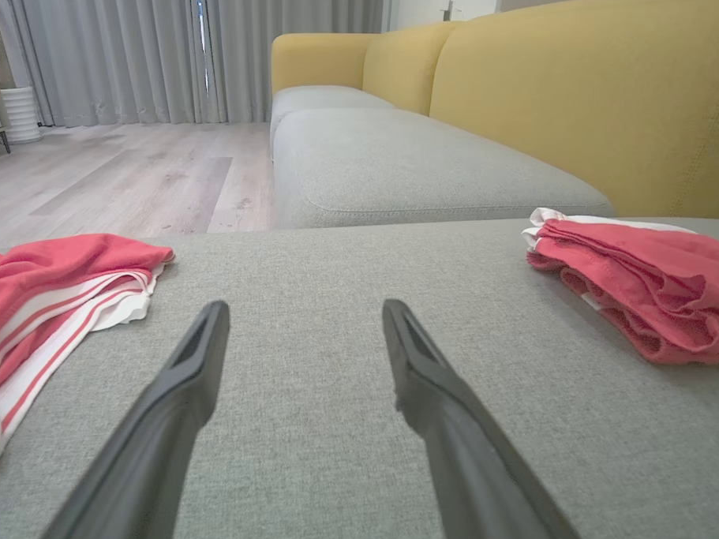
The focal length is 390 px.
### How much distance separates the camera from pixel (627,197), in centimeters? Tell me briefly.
Pixel (627,197) sits 74.8cm from the camera.

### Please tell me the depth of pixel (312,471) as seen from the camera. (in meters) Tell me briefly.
Relative to the camera, pixel (312,471) sits at a depth of 0.166m.

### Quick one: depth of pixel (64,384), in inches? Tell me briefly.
Relative to the camera, pixel (64,384) sits at a depth of 7.4in.

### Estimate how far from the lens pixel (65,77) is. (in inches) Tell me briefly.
In this image, the depth of pixel (65,77) is roughly 114.3in.

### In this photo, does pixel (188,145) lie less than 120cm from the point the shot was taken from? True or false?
false

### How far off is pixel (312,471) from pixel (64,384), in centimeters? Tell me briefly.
Measured point to point, pixel (64,384) and pixel (312,471) are 14.6cm apart.

